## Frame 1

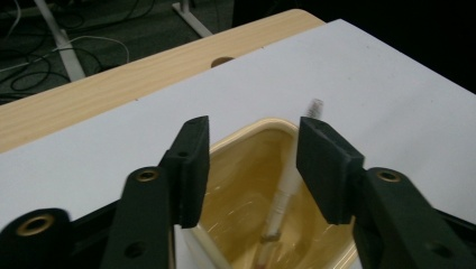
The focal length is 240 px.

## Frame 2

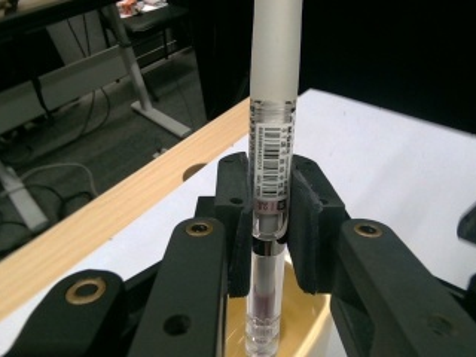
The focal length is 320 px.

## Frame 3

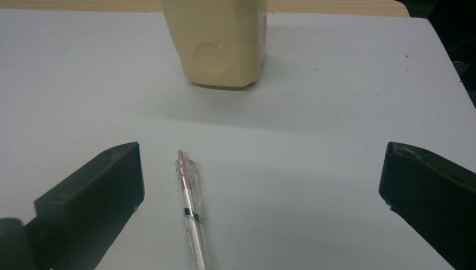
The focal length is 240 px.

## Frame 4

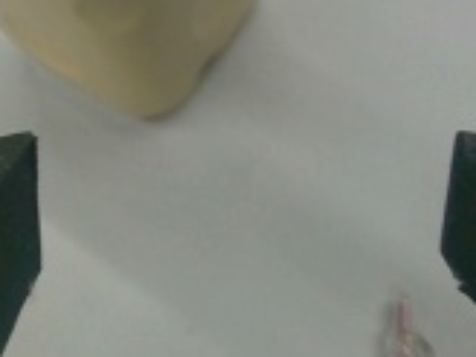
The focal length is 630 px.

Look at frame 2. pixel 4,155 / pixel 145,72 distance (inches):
38.3
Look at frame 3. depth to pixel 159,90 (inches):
10.8
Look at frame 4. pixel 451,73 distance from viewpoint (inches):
9.7
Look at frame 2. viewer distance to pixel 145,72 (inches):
85.2
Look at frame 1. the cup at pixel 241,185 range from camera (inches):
7.3
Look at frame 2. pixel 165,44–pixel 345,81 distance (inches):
69.3
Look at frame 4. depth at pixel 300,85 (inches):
9.8
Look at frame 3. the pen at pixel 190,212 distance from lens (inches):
7.2
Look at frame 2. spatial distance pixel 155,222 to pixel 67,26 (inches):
58.2
